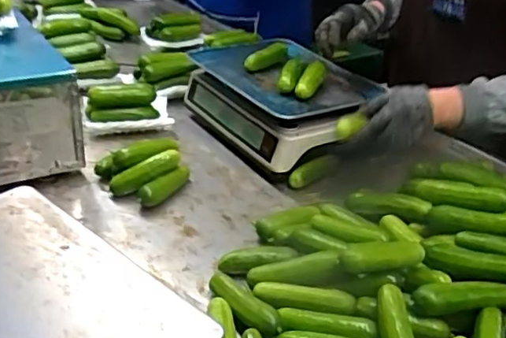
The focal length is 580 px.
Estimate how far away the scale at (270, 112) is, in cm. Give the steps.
Edge pixels: (186, 92), (380, 91)
Real size ≈ 35.7 cm
Size in pixels = √((380 − 186)² + (92 − 91)²) = 194 px
Depth = focal length × real size ÷ size in pixels = 580 × 35.7 ÷ 194 = 106.7 cm
